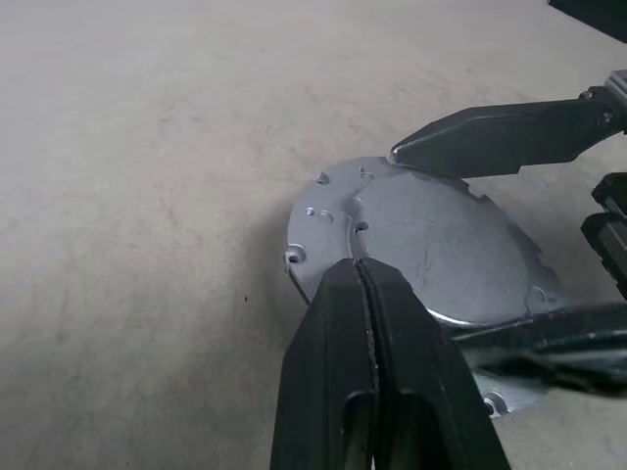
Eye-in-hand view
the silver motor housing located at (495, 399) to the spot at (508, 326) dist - 1.8 cm.
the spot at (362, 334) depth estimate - 6.5 cm.
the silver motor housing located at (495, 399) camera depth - 9.2 cm.
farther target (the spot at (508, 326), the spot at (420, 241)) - The spot at (420, 241).
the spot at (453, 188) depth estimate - 13.8 cm.
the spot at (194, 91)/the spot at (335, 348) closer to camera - The spot at (335, 348).
